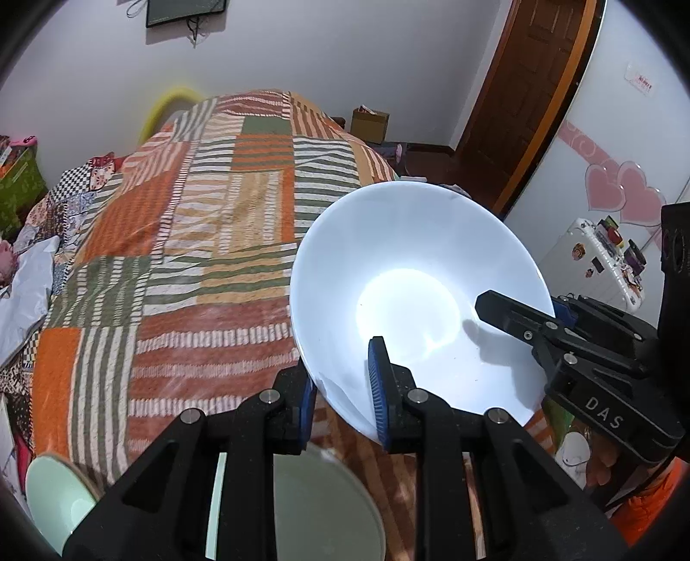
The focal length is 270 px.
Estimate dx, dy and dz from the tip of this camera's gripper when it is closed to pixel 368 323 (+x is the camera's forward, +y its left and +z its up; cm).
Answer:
(1.7, -1.3, 1.0)

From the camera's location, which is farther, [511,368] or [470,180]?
[470,180]

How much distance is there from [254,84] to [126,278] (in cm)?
135.1

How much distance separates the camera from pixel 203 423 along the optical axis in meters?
0.062

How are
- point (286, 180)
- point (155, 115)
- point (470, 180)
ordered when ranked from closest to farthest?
point (286, 180)
point (155, 115)
point (470, 180)

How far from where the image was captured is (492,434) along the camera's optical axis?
5.6cm

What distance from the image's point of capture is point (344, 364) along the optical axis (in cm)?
11.3

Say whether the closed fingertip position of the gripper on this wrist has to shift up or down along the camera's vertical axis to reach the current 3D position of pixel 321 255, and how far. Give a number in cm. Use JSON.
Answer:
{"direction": "up", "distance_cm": 4.5}

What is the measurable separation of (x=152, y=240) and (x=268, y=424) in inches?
14.38

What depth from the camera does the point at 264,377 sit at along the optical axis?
215 millimetres

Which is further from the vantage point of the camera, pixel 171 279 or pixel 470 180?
pixel 470 180

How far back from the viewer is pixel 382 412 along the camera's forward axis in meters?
0.075

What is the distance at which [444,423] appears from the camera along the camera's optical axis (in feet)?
0.203

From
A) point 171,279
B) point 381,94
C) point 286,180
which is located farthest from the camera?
point 381,94

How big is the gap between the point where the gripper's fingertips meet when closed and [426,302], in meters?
0.061

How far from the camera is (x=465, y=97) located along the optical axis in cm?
165.1

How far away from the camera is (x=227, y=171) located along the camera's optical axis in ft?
1.332

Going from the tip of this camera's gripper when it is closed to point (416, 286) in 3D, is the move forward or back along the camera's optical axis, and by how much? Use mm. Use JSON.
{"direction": "forward", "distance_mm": 32}

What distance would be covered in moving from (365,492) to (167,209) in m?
0.432

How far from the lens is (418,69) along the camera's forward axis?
1335 mm

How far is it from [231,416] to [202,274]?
25.3cm

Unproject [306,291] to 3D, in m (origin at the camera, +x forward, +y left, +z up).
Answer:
(0.108, 0.016, -0.005)

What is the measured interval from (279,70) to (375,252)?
1.493m

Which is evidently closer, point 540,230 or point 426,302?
point 426,302

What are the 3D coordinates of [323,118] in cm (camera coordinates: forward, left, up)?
(64.1, 6.3, 44.4)

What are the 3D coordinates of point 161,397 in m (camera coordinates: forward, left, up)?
(0.181, 0.169, -0.109)

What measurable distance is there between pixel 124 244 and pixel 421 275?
391 millimetres
